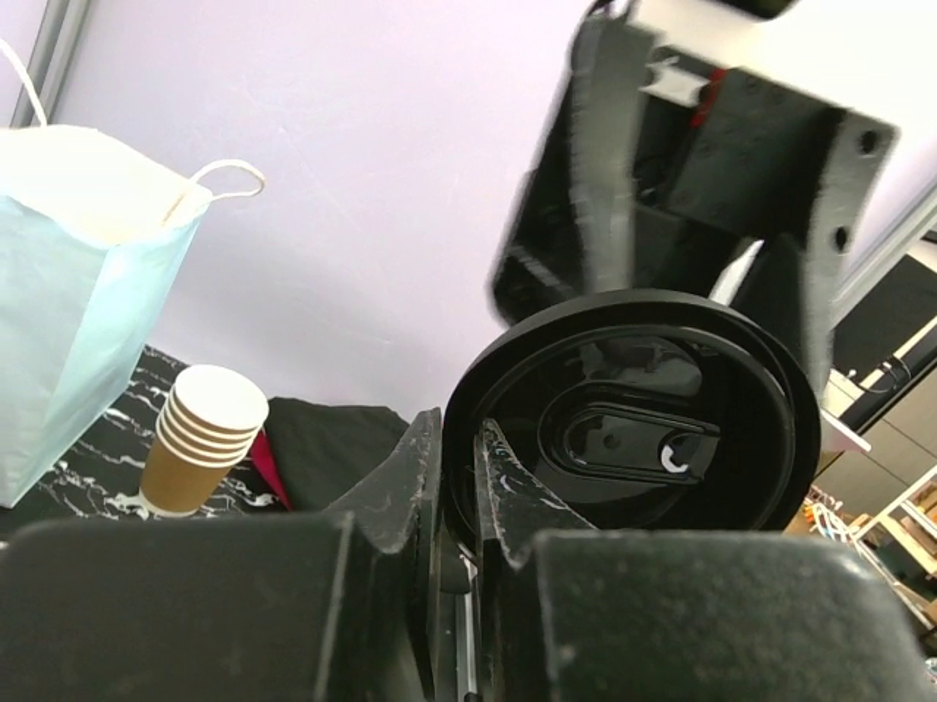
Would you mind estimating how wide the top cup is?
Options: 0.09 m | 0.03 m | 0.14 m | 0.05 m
0.09 m
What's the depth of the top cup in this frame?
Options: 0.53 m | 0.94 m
0.53 m
